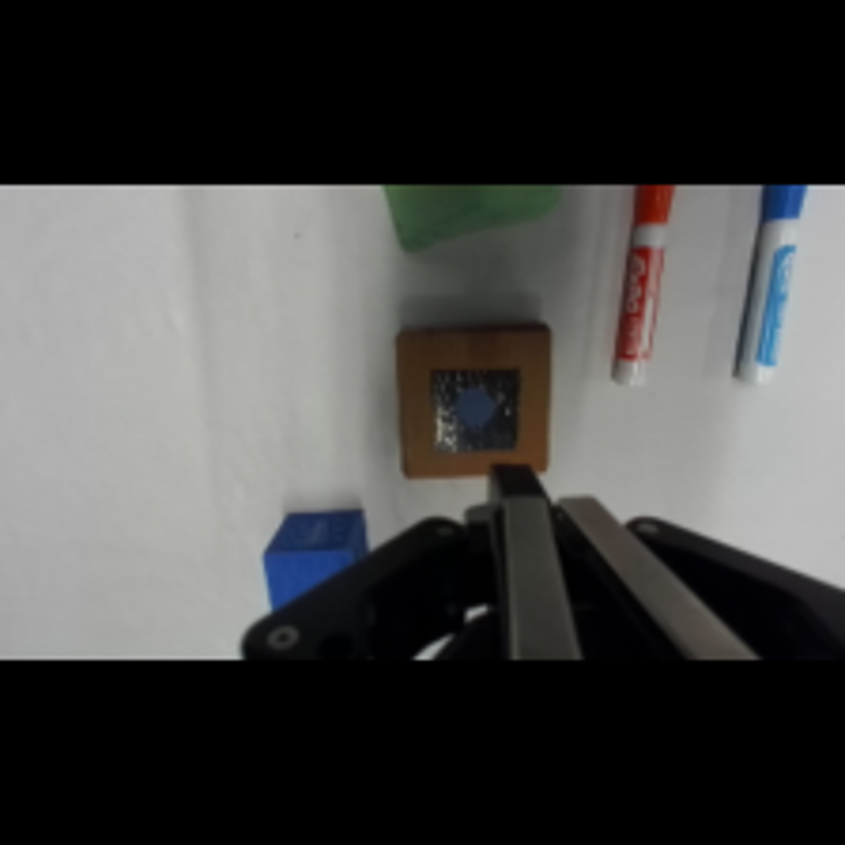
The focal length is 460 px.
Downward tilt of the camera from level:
75°
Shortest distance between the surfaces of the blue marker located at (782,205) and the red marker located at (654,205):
2.2 in
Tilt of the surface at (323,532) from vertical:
0°
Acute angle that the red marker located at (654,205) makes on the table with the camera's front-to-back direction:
1°
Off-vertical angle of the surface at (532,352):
86°
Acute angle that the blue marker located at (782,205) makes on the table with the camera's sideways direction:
90°
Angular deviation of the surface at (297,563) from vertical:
83°
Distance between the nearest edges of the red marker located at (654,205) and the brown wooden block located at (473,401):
2.0 in
